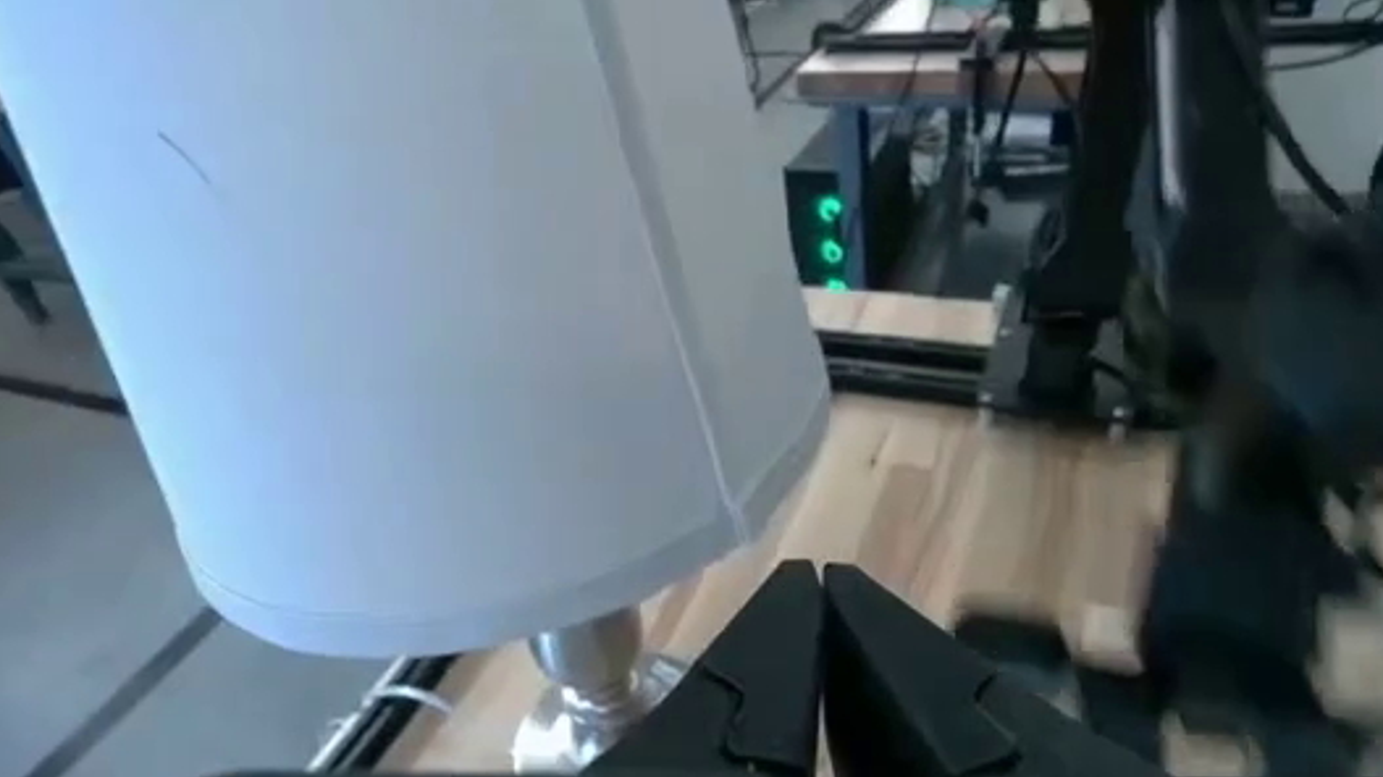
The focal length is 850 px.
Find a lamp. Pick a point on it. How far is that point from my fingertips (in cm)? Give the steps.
Where the fingertips would meet: at (830, 607), depth ≈ 11.0 cm
Lamp: at (410, 190), depth ≈ 21.9 cm
Ahead = object depth - fingertip depth = 21.9 - 11.0 = 10.9 cm
Right of the fingertips ≈ -9.8 cm
Down from the fingertips ≈ -8.8 cm
Total distance = √(ahead² + right² + down²) = √(10.9² + (-9.8)² + (-8.8)²) = 17.1 cm
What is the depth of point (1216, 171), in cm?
36.8
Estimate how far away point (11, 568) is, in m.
2.372
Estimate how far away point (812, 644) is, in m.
0.080
